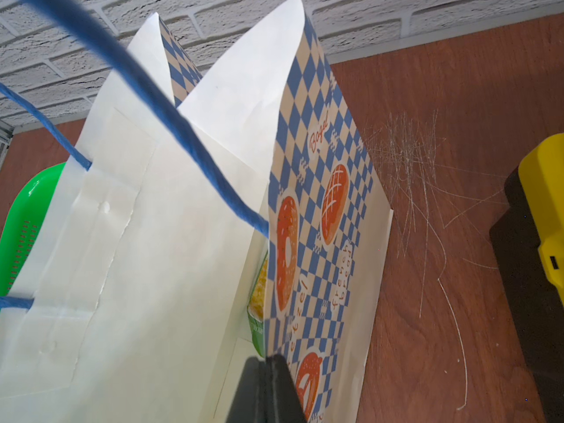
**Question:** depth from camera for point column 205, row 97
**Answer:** Somewhere near 7.1 in.

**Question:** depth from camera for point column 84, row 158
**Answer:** Somewhere near 7.9 in.

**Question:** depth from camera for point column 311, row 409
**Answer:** Somewhere near 2.9 in.

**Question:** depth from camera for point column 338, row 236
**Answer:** Somewhere near 7.6 in.

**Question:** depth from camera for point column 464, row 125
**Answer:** Somewhere near 15.0 in.

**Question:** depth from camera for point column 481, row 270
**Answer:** Somewhere near 12.8 in.

